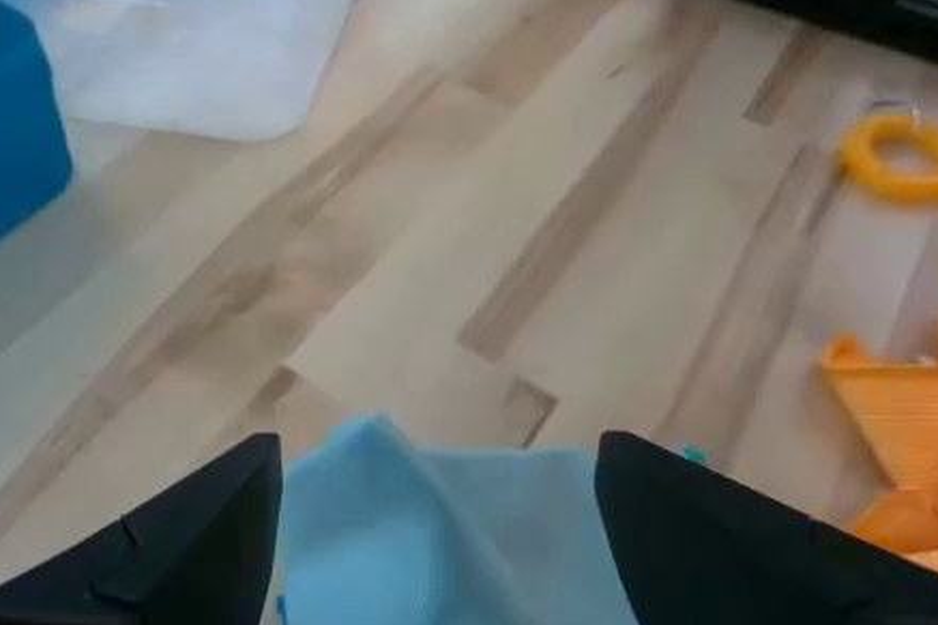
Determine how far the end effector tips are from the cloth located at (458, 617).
Roughly 1.3 inches
